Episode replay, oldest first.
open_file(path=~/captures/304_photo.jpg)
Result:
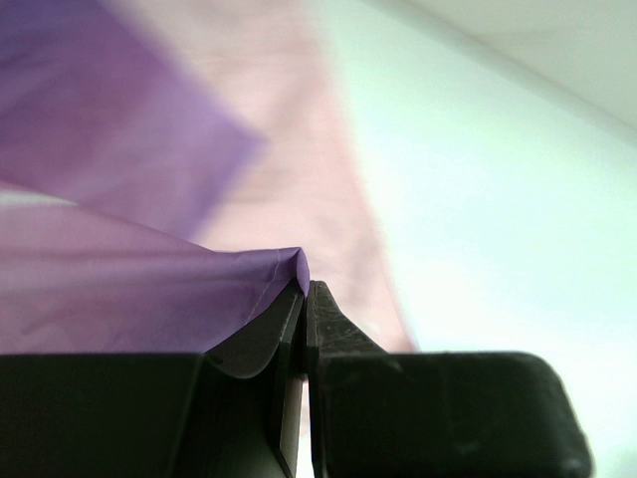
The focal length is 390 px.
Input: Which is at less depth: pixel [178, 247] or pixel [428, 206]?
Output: pixel [178, 247]
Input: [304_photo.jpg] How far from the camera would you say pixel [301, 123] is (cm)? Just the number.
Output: 26.9
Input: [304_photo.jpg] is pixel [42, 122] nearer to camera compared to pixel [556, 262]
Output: yep
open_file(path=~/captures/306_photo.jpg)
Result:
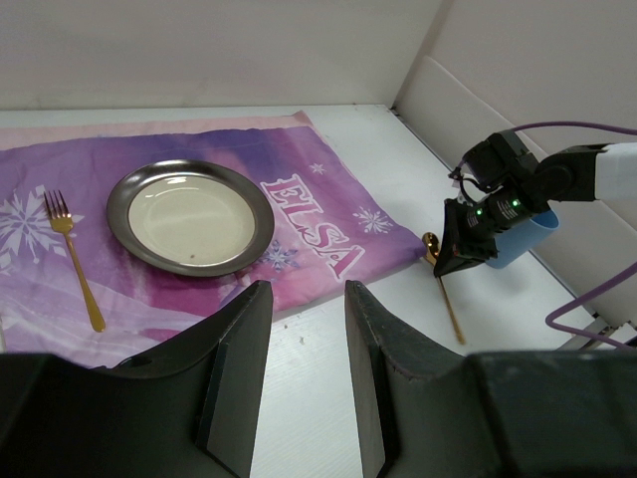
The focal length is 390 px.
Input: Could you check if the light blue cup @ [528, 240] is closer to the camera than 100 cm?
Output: yep
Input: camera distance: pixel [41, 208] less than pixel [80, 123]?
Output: yep
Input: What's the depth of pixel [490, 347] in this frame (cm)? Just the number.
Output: 59.1
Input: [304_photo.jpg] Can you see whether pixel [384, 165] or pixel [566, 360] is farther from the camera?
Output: pixel [566, 360]
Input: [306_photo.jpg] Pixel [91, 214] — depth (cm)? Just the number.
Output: 51.0
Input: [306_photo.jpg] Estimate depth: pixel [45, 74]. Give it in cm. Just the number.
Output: 58.0
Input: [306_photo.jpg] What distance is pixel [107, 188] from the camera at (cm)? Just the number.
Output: 54.5
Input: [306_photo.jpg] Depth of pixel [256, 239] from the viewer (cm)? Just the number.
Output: 55.0
